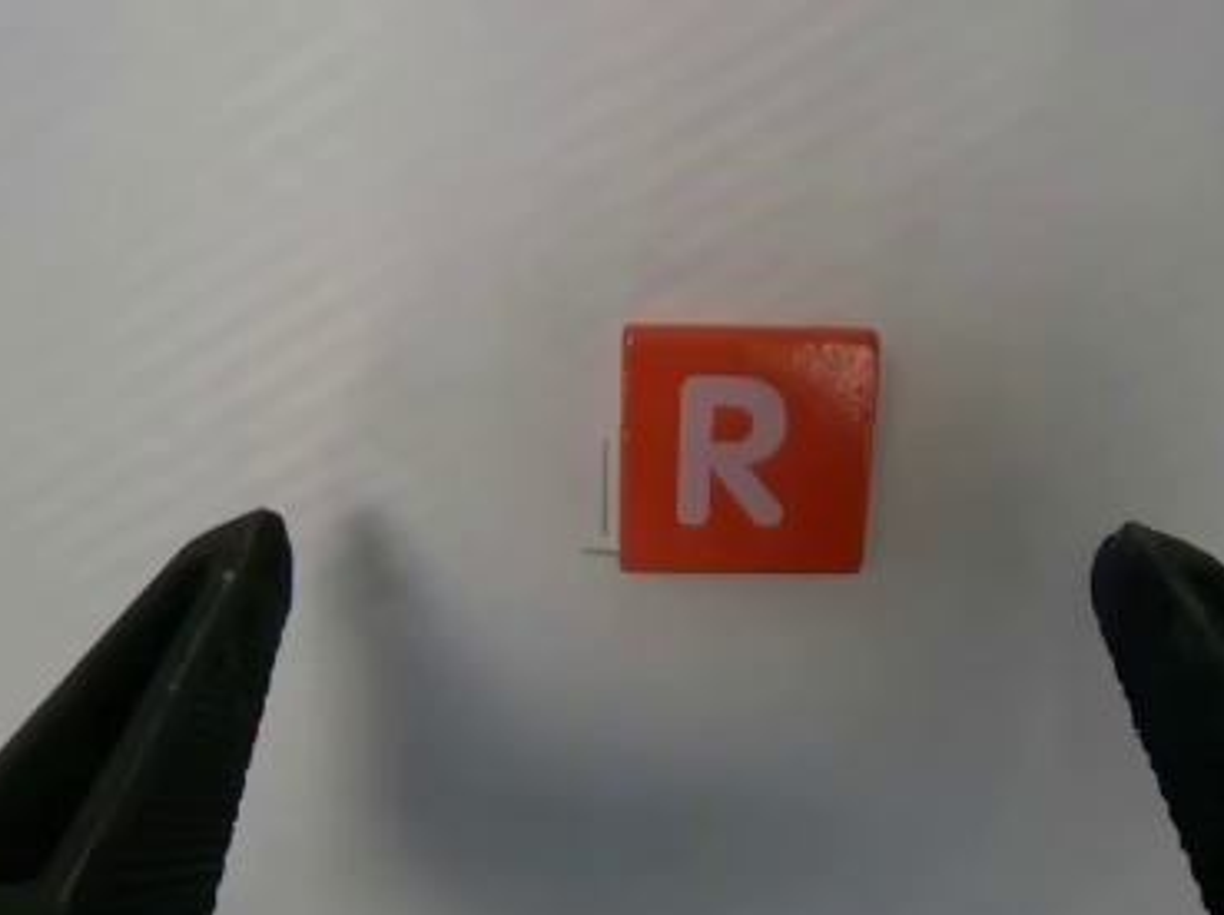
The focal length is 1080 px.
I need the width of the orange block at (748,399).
3.0 cm.
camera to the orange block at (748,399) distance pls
12.6 cm.
